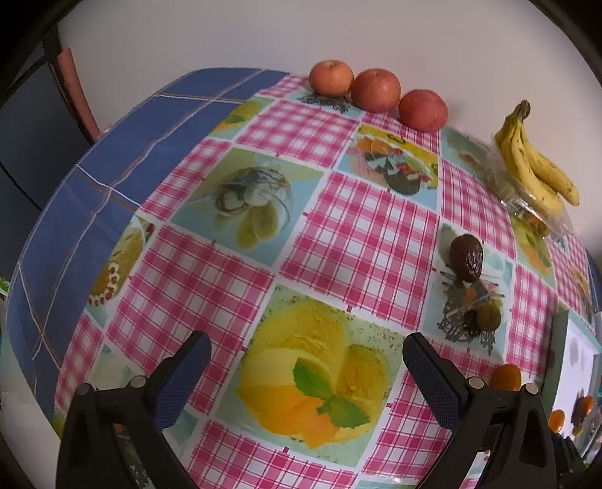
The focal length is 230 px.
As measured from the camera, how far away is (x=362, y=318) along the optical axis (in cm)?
16.9

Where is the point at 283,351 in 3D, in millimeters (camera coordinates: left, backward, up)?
(15, -157, -62)

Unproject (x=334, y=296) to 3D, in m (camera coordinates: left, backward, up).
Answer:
(-0.023, -0.175, -0.025)

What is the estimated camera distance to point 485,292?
7.15 inches

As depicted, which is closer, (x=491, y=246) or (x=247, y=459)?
(x=247, y=459)

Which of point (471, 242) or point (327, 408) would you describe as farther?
point (471, 242)

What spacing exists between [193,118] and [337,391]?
1.251 ft

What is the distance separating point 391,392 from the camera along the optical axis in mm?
147

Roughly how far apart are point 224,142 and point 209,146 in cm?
2.0

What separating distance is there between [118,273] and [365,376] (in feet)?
0.773

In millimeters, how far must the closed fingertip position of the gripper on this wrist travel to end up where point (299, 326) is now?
36

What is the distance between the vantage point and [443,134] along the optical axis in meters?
0.290

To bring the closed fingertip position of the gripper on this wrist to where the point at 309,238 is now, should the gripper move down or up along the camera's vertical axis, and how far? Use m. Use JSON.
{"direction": "up", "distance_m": 0.056}

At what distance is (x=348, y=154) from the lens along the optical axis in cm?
23.4

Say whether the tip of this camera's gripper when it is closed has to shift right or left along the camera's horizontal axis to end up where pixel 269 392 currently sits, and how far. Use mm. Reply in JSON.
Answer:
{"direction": "left", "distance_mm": 24}

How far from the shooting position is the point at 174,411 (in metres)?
0.063

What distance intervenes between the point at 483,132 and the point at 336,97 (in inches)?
11.07

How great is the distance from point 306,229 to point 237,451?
18.9 cm

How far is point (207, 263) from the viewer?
17.9 centimetres

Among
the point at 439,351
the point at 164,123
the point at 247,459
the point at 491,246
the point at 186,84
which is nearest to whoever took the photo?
the point at 247,459

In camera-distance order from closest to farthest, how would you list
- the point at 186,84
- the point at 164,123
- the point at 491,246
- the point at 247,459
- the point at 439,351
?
the point at 247,459, the point at 439,351, the point at 491,246, the point at 164,123, the point at 186,84

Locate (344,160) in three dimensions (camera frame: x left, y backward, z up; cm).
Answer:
(-4.3, -23.0, 11.3)

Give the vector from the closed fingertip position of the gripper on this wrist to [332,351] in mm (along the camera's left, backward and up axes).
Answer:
(-21, -28, -29)

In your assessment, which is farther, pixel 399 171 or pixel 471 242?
pixel 399 171

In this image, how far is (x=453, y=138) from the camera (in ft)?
0.946

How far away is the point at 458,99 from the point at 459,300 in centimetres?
35.1

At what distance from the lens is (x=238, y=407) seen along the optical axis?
0.138m
